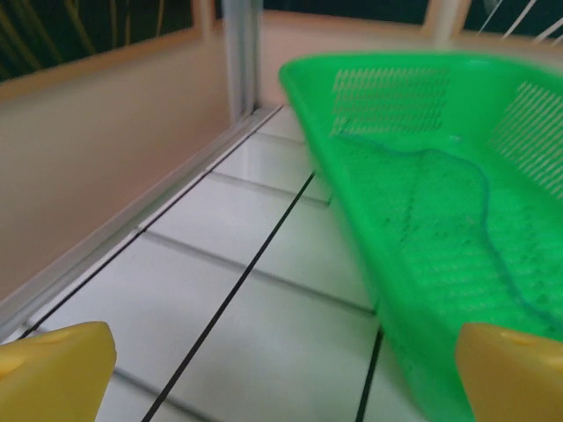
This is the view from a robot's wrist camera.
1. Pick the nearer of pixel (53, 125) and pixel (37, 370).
Between pixel (37, 370) and pixel (53, 125), the nearer to the camera turns out to be pixel (37, 370).
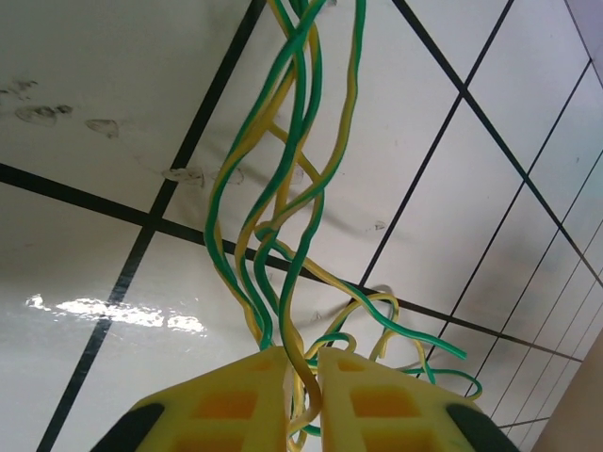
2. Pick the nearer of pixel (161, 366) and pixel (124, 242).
Between pixel (124, 242) and pixel (161, 366), the nearer to the camera turns out to be pixel (124, 242).
